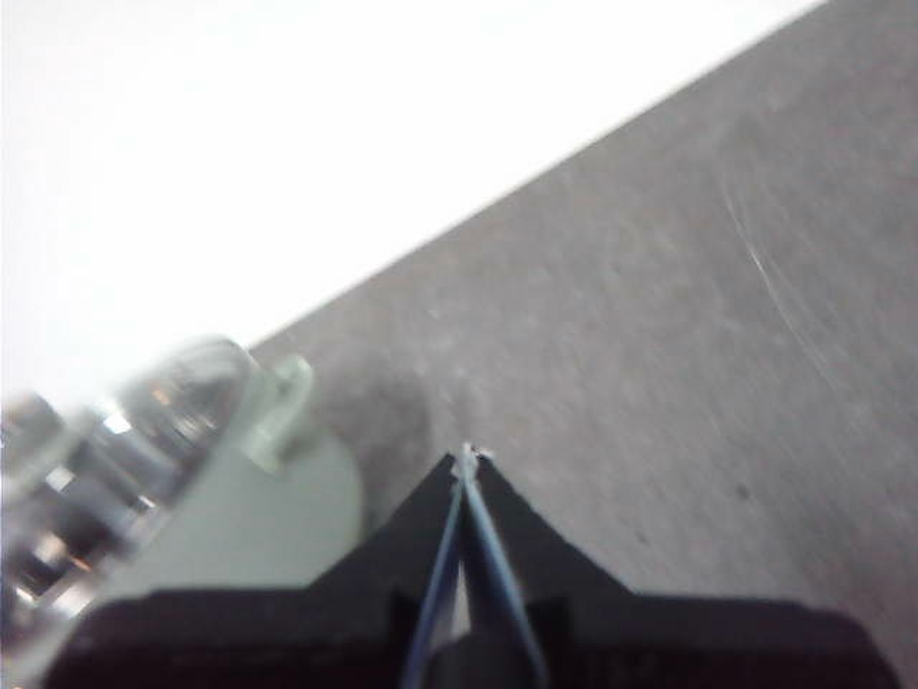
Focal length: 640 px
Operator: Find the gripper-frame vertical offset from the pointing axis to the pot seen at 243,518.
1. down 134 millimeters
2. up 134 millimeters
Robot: 1. down 134 millimeters
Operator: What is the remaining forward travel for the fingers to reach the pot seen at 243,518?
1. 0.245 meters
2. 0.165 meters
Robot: 2. 0.165 meters
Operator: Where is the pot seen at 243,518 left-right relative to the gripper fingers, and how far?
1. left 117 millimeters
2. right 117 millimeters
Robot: 1. left 117 millimeters
